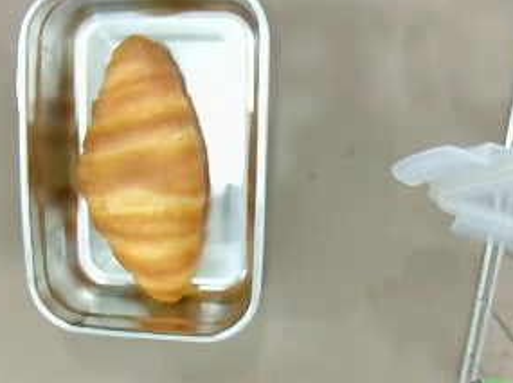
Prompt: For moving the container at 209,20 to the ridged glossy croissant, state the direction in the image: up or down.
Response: Down.

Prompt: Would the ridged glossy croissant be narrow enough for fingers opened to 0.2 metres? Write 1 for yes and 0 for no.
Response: 1

